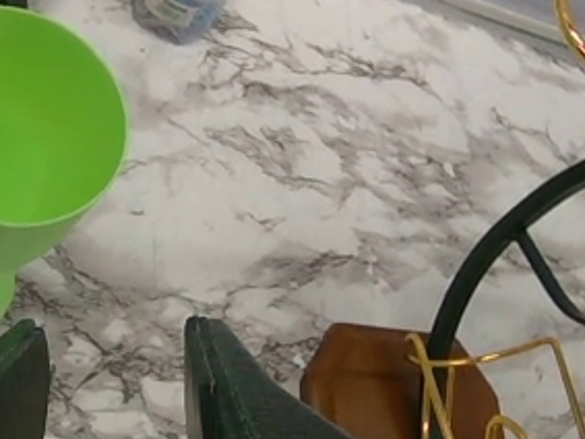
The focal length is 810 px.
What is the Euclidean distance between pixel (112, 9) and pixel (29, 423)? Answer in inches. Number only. 16.9
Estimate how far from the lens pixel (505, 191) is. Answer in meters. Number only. 0.626
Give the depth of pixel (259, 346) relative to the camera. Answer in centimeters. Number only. 46.5
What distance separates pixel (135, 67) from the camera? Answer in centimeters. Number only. 50.0
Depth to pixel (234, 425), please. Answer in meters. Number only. 0.092
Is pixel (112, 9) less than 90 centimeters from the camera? yes
